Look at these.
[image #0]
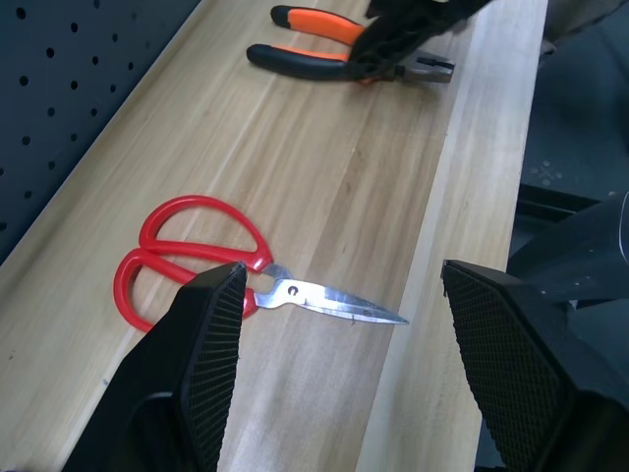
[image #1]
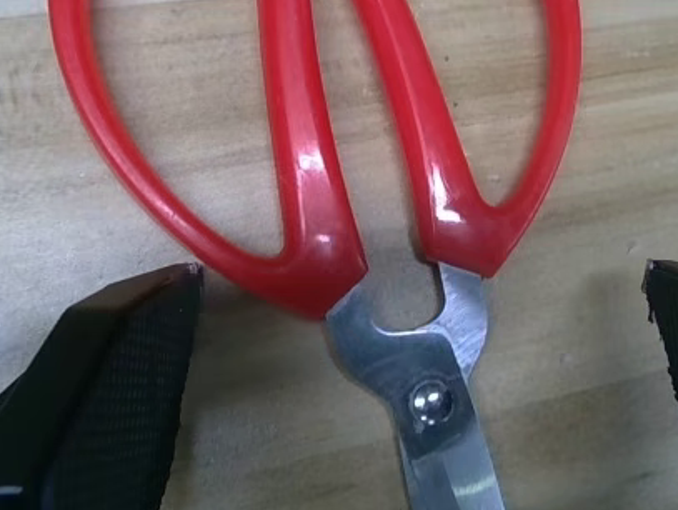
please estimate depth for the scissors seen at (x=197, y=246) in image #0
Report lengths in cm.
Approximately 23.1 centimetres.
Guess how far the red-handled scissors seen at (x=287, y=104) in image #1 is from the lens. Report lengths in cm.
Approximately 10.3 centimetres.
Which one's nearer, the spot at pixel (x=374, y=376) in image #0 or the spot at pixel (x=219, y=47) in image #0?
The spot at pixel (x=374, y=376) in image #0.
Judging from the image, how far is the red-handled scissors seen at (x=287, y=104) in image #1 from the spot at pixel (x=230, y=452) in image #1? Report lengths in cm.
Approximately 5.5 centimetres.
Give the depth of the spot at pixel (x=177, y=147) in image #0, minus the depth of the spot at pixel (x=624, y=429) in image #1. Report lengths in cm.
16.1 centimetres.
